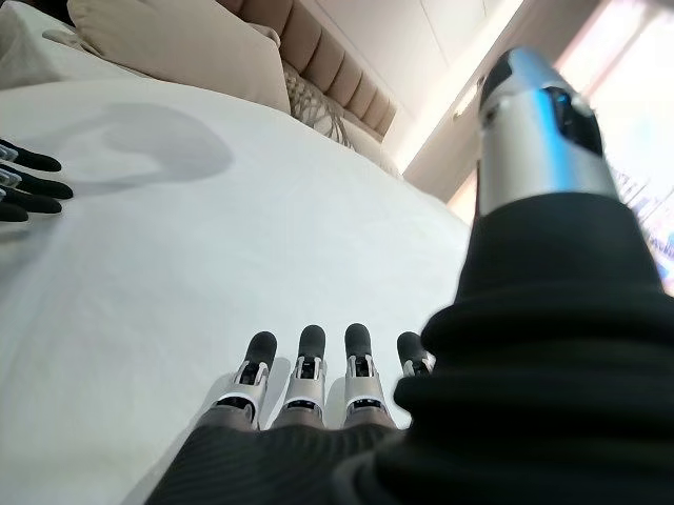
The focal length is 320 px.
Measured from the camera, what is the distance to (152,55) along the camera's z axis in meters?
0.694

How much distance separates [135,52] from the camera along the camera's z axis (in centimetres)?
66.6

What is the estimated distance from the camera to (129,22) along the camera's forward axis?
668 mm

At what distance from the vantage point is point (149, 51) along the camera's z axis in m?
0.687

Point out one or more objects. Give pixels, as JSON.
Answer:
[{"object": "padded beige headboard", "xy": [317, 68]}]

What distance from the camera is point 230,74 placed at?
0.870 m

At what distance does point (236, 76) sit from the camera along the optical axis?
889mm

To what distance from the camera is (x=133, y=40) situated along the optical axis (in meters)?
0.665
